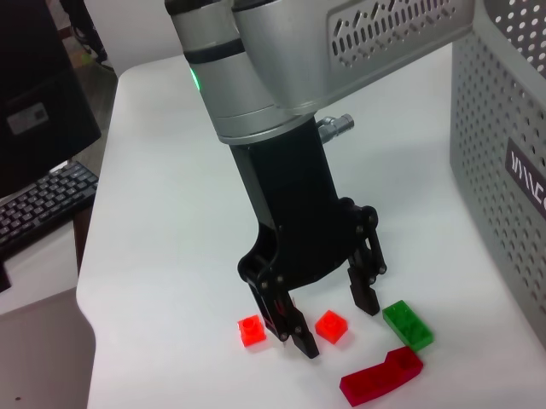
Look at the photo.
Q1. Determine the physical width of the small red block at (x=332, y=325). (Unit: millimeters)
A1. 19 mm.

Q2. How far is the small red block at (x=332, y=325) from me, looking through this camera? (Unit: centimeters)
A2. 33.7 cm.

